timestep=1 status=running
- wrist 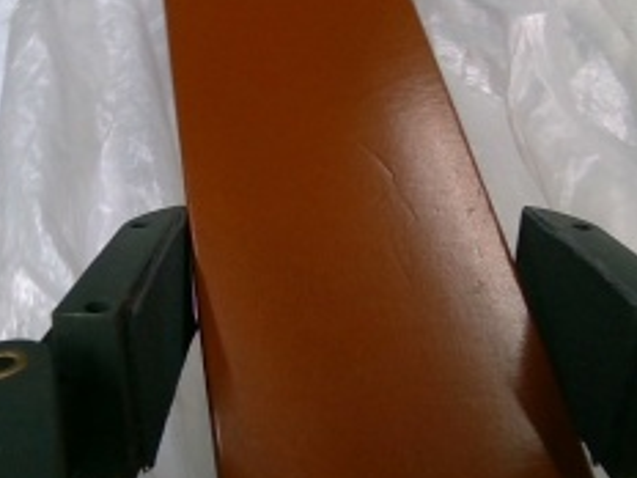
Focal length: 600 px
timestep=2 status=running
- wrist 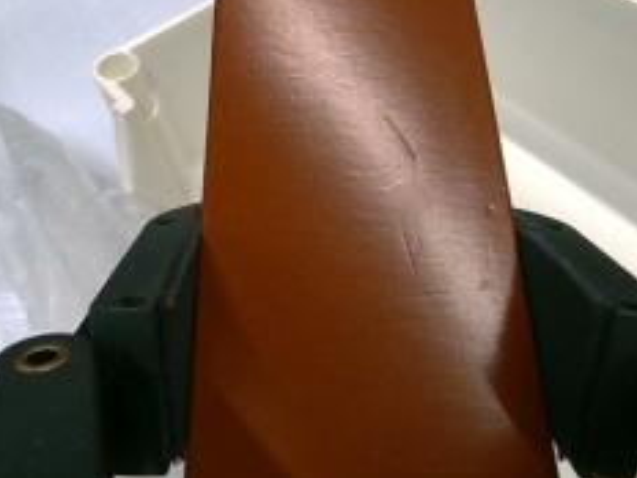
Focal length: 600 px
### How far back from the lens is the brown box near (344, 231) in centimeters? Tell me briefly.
Roughly 9.2 cm.

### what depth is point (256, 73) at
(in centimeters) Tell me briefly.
The depth is 10.4 cm.

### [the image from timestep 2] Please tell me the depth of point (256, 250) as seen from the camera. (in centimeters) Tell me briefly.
About 9.0 cm.

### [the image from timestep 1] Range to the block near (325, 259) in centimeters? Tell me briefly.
It's about 9.1 cm away.

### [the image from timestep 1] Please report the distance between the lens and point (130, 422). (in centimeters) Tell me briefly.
About 7.2 cm from the camera.

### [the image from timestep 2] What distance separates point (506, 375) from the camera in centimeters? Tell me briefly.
8.5 cm from the camera.

